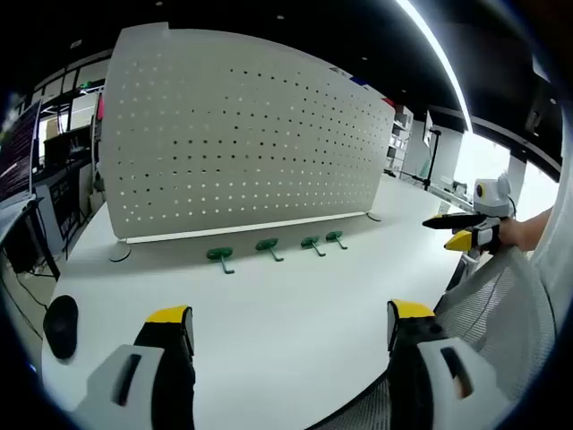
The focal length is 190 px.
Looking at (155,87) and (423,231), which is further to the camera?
(423,231)

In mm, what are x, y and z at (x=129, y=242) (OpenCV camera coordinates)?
(-310, 45, 269)

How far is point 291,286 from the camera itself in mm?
273

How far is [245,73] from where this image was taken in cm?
24.8

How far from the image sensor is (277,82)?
11.07 inches

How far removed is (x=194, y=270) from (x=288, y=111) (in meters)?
0.325

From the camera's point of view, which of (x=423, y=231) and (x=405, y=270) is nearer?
(x=405, y=270)

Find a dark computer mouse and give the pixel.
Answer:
(60,324)

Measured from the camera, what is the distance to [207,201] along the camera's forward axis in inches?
12.79

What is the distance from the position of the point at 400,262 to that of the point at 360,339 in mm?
247

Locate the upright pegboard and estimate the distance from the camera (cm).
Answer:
(242, 134), 30.1 cm

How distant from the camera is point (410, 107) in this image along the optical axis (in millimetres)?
3577

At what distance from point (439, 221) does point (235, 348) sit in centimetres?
41.5

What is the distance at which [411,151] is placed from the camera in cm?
411.1

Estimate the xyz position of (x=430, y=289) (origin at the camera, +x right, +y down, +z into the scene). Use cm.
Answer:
(28.8, 14.4, 28.6)

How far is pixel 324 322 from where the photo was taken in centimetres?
21.8

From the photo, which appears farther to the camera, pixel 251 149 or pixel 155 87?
pixel 251 149

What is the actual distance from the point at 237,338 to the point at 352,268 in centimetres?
23.8

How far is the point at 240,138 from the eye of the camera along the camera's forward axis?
30.3 cm
